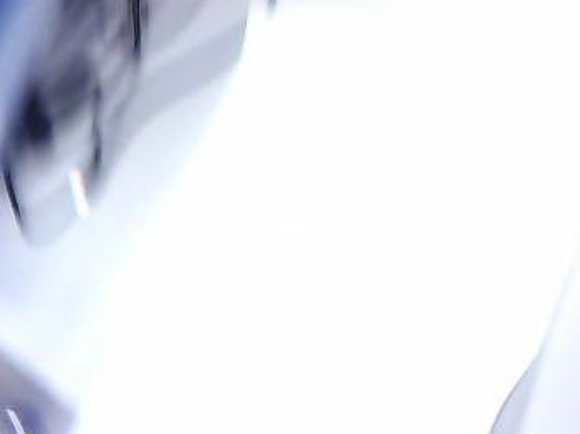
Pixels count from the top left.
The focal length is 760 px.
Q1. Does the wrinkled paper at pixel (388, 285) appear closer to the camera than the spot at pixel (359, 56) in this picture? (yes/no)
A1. Yes.

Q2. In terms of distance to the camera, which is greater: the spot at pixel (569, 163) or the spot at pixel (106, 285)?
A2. spot at pixel (106, 285)

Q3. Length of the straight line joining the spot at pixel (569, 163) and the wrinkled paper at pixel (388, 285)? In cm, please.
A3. 7.8

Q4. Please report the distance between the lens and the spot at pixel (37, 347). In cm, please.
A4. 41.8

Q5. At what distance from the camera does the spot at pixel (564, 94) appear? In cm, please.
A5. 28.8

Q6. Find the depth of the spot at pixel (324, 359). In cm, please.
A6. 29.9

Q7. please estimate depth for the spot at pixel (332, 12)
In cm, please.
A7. 39.0

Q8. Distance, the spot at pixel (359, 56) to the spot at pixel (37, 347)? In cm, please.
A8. 23.4

